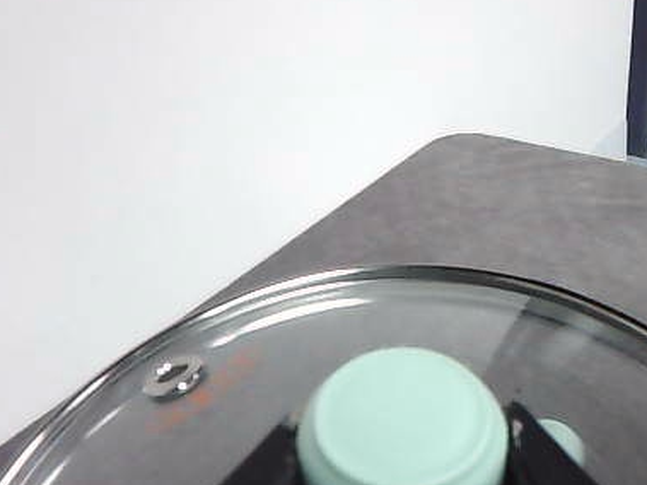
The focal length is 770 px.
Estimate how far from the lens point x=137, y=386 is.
181 millimeters
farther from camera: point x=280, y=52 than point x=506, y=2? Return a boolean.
false
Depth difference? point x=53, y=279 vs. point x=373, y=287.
380 millimeters
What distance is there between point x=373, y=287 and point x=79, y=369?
471 millimeters
